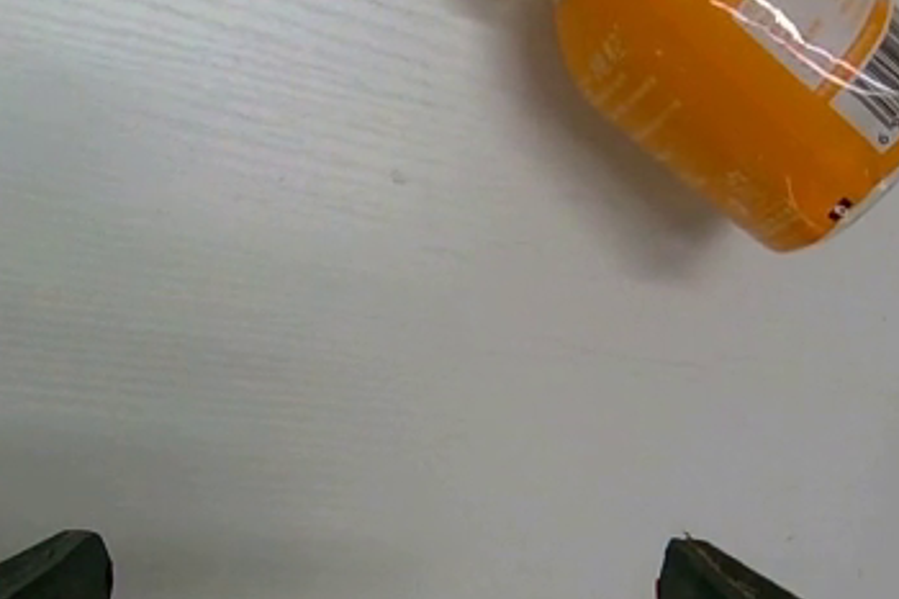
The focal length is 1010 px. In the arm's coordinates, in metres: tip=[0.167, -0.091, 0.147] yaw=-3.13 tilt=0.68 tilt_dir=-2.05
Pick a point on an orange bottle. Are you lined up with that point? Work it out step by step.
Orange bottle: at (723, 34)
Where the gripper would land, going straight down: (220, 367)
Error right in the image ≈ 0.106 m
Error up in the image ≈ 0.082 m
Image right, in the arm's axes = (cos(yaw), sin(yaw)) = (cos(-3.13), sin(-3.13)) = (-1.000, -0.012)
Image up, in the arm's axes = (-sin(yaw), cos(yaw)) = (0.012, -1.000)
Move = error right · image right + error up · image up = 0.106 · (-1.000, -0.012) + 0.082 · (0.012, -1.000) = (-0.105, -0.083) m
New position = tip + move = (0.167, -0.091) + (-0.105, -0.083) = (0.062, -0.174) m
Distance to move = √((-0.105)² + (-0.083)²) = 0.134 m
Lined up (within 0.02 m)? 0.134 ≥ 0.02, so no
